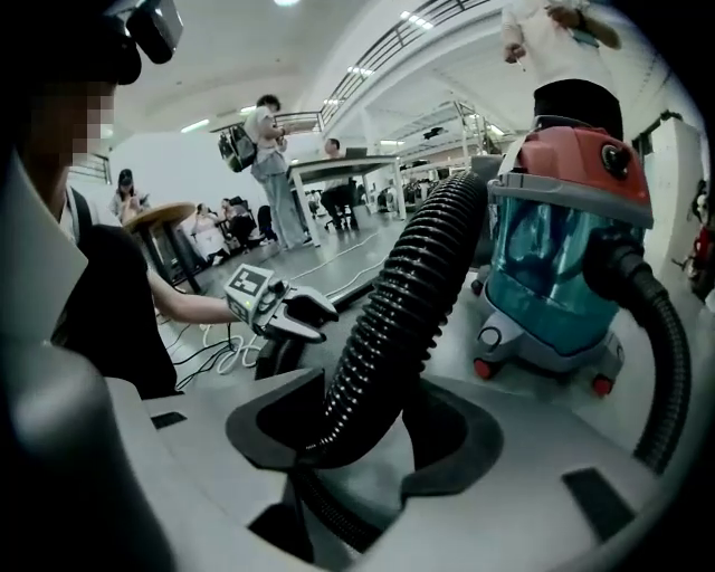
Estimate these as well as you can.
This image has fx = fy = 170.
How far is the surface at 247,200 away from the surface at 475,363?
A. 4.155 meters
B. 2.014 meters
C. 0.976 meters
A
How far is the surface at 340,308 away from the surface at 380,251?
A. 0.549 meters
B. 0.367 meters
A
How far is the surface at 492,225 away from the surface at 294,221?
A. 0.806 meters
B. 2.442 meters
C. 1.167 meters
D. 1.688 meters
D
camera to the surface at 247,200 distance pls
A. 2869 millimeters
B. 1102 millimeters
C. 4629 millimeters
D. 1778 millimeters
A
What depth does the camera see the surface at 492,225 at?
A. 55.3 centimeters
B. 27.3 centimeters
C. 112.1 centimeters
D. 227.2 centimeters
B
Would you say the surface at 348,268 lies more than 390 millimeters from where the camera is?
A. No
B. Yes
B
